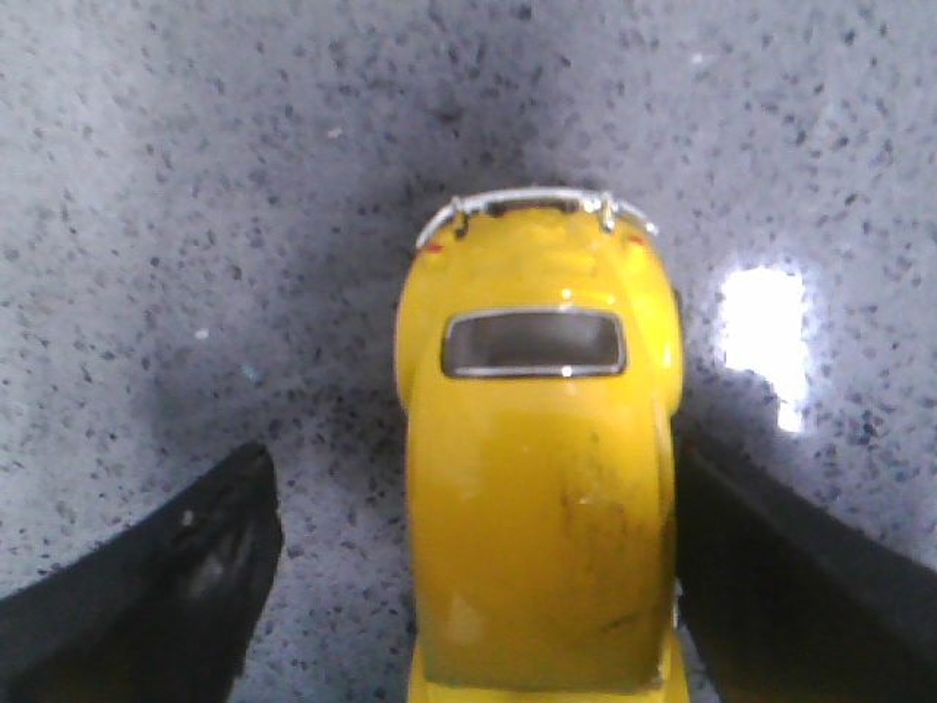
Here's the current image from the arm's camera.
Should the gripper go up or down in the onboard camera view so it's aimed squarely at the yellow beetle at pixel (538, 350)?
Up
